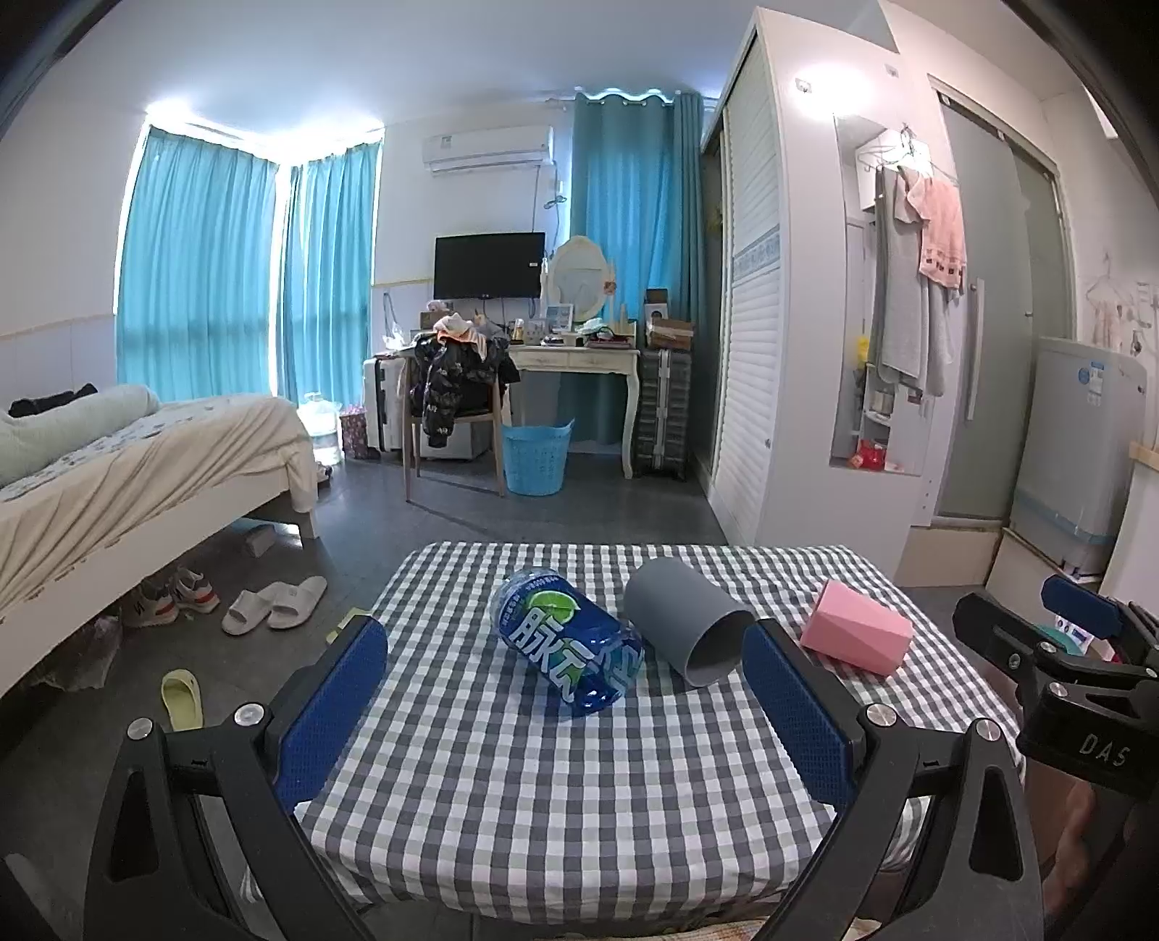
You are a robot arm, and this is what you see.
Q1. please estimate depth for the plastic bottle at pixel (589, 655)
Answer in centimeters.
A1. The distance from the camera to the plastic bottle at pixel (589, 655) is 26.4 cm.

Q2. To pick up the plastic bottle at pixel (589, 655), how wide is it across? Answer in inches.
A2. To grasp the plastic bottle at pixel (589, 655), the gripper must open about 2.4 in.

